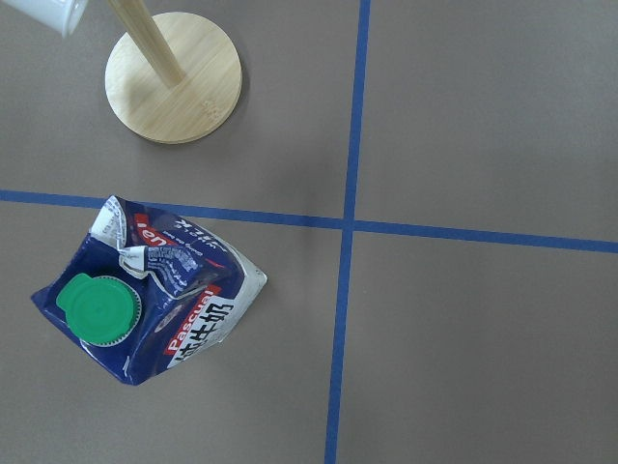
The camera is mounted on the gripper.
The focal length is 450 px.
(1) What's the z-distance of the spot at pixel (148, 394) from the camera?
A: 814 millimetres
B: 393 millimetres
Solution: B
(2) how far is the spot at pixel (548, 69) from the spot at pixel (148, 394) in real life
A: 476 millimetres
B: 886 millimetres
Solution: A
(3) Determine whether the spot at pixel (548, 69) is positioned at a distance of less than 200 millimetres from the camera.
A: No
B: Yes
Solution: A
